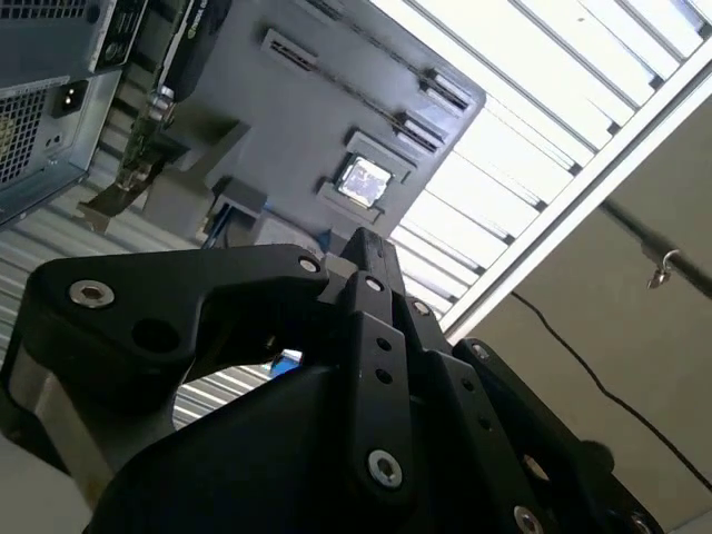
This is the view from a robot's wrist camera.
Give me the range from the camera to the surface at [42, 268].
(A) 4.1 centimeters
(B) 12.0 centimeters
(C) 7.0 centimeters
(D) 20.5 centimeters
C

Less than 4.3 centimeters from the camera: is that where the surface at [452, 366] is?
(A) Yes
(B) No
B

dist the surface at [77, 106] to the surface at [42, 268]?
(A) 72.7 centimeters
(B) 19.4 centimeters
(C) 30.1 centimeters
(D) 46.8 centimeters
C

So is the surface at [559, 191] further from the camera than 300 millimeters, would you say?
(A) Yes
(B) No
A

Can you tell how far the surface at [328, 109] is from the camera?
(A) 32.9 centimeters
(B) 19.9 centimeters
A

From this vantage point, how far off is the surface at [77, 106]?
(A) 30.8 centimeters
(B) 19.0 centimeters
A

